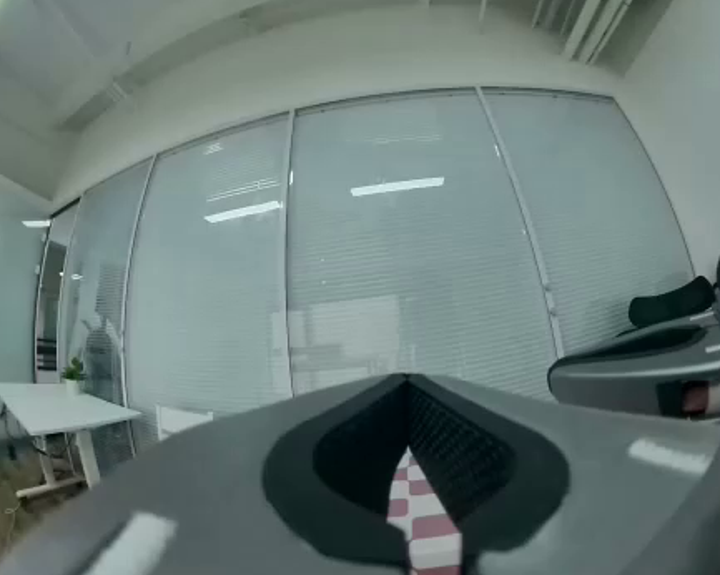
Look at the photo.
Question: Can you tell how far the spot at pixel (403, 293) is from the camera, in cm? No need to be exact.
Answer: 95cm

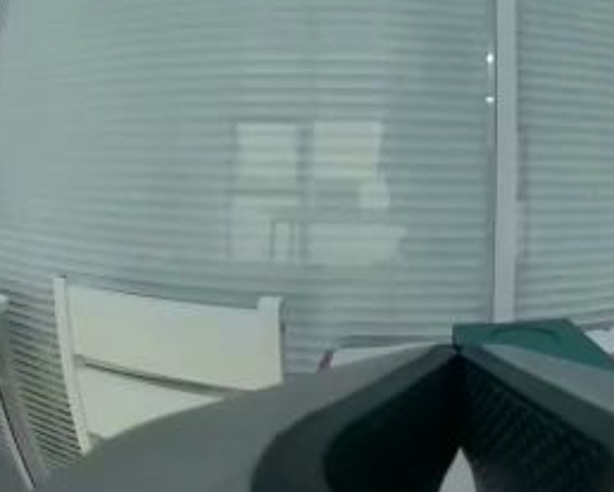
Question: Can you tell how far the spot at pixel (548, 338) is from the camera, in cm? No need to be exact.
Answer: 32cm

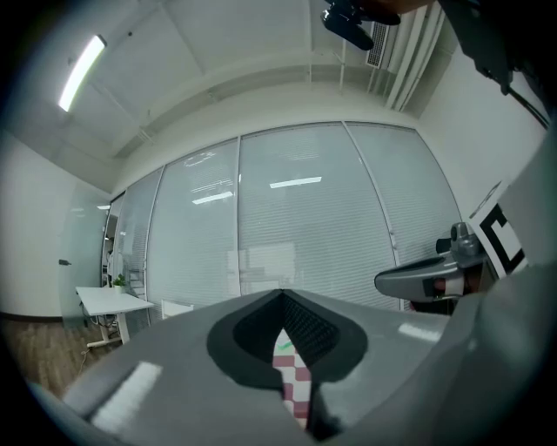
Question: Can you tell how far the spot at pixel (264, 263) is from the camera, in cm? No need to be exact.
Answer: 81cm

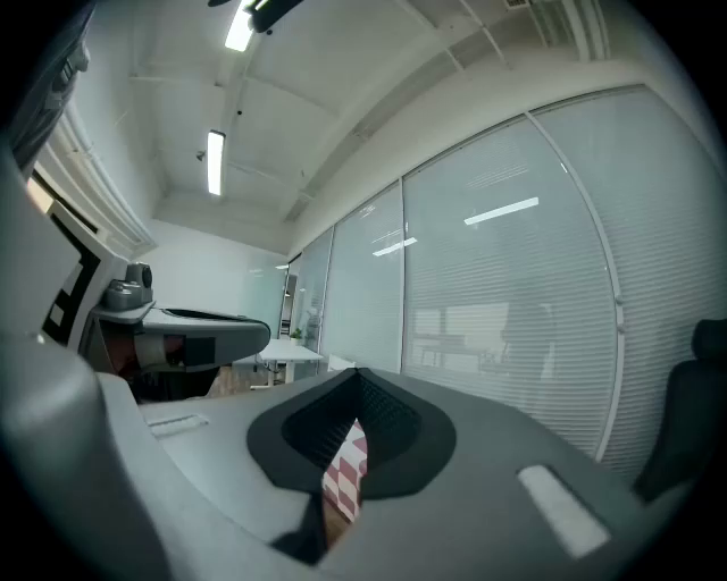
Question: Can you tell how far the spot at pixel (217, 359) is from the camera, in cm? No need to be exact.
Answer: 9cm

